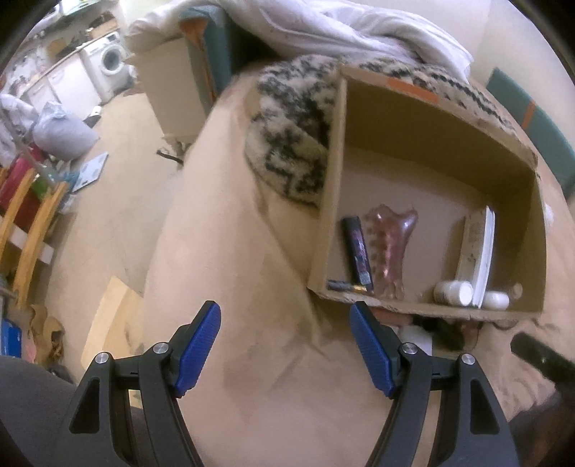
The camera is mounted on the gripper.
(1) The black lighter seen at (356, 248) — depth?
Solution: Approx. 0.219m.
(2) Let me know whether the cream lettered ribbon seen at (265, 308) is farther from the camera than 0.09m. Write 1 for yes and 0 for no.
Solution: I don't see a cream lettered ribbon.
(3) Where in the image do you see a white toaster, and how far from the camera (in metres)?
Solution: I can't spot any white toaster.
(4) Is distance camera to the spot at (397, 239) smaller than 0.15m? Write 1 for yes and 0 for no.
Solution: 0
